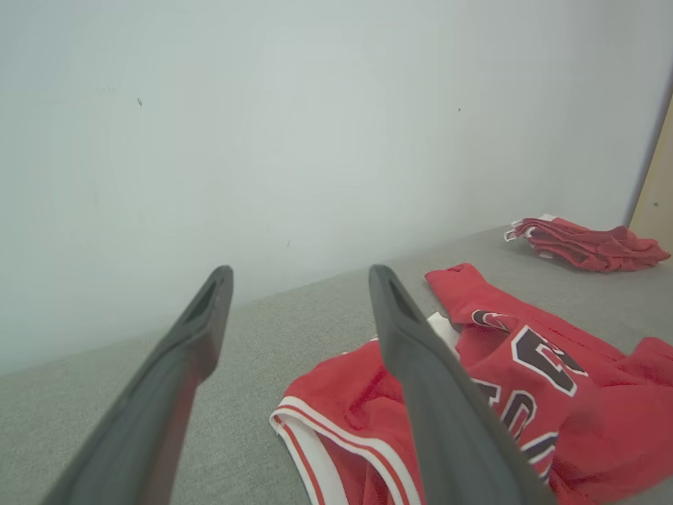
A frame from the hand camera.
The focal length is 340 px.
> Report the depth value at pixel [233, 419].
24.3 centimeters from the camera.
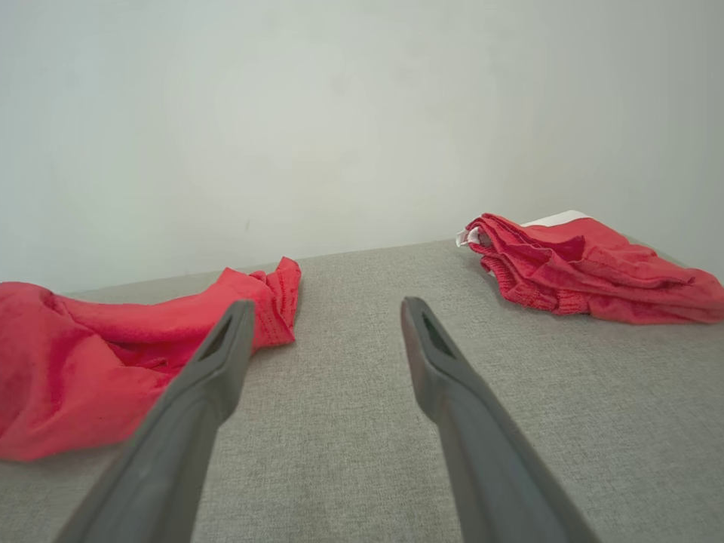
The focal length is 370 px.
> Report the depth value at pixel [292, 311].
30.2 centimeters from the camera.
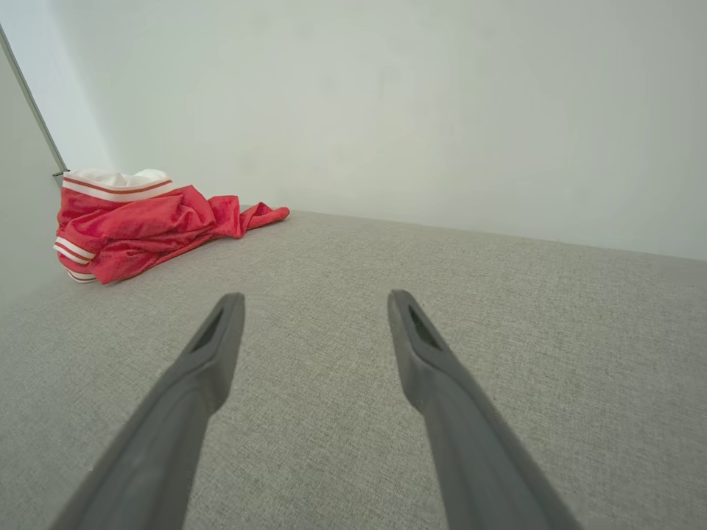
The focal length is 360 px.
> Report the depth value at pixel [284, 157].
67.4 centimeters from the camera.
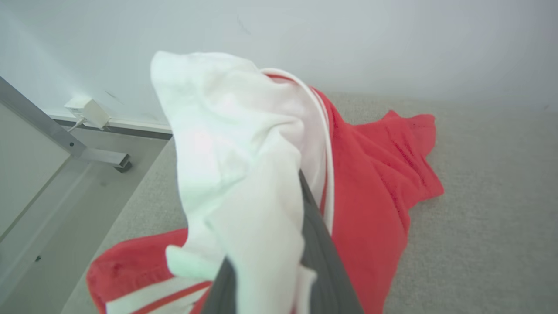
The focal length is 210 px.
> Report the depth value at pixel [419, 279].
12.8 centimeters from the camera.
